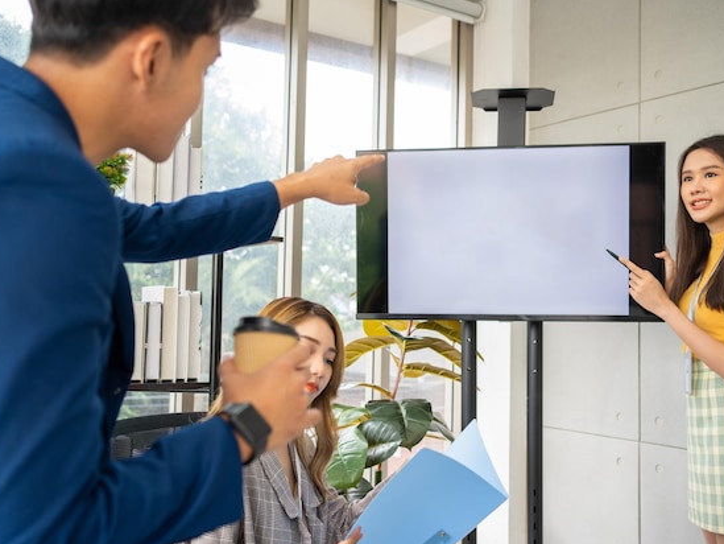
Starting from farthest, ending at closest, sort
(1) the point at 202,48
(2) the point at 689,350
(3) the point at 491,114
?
1. (3) the point at 491,114
2. (2) the point at 689,350
3. (1) the point at 202,48

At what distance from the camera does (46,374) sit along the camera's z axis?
59 cm

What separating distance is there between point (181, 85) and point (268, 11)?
304cm

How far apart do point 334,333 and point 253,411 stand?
1310mm

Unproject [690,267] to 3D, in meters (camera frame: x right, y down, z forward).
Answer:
(1.12, -0.02, 2.60)

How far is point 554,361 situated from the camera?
377cm

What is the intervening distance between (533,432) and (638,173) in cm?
93

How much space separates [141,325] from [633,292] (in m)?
1.61

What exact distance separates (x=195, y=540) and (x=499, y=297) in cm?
128

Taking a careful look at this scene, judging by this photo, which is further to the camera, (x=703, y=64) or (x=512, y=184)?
(x=703, y=64)

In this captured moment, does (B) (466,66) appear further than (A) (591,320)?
Yes

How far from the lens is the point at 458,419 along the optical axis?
422cm

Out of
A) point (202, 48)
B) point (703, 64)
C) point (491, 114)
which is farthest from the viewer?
point (491, 114)

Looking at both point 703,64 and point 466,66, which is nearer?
point 703,64

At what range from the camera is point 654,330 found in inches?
132

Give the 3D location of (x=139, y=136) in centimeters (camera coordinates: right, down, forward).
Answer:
(-23, -14, 78)

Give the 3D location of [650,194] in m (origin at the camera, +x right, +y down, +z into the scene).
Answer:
(0.95, -0.25, 2.51)

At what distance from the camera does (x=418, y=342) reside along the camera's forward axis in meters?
3.02

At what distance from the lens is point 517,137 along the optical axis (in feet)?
9.29

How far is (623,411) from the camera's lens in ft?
11.3

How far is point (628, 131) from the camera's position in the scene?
349cm

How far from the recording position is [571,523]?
3635 mm

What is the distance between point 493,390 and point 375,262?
1.44 m
